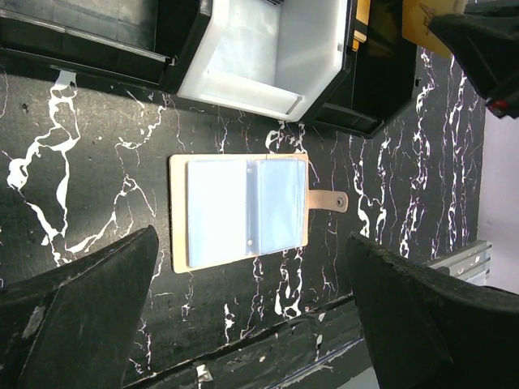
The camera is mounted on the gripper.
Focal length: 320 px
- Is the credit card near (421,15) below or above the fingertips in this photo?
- Above.
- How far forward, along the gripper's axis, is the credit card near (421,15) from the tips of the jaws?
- 8.7 in.
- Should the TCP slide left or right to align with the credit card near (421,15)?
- Right.
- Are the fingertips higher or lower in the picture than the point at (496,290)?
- Higher.
